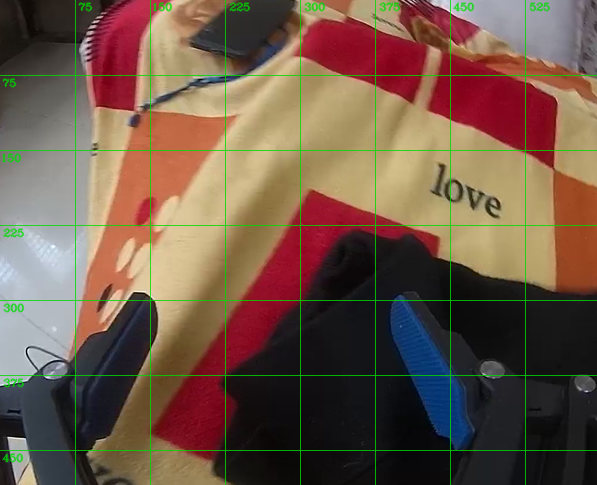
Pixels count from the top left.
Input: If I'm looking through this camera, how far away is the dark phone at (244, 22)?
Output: Depth: 36.5 centimetres.
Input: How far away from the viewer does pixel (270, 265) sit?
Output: Roughly 18.7 centimetres from the viewpoint.
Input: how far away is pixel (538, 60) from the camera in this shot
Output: 50.1 centimetres from the camera.
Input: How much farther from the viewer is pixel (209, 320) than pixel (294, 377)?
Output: 4.4 centimetres more distance.
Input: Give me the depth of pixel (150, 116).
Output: About 39.0 centimetres.
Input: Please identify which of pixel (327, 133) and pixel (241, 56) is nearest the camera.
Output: Going with pixel (327, 133).
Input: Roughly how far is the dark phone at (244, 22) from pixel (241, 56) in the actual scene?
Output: Looks like 6.6 centimetres.
